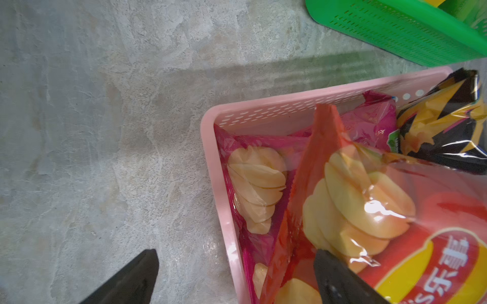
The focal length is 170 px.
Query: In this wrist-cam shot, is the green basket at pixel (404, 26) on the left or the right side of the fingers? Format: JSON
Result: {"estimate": "right"}
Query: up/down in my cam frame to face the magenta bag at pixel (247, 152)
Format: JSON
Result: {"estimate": "up"}
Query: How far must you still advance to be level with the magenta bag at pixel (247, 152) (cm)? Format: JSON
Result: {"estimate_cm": 7.4}
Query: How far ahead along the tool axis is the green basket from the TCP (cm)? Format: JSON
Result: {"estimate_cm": 21.1}
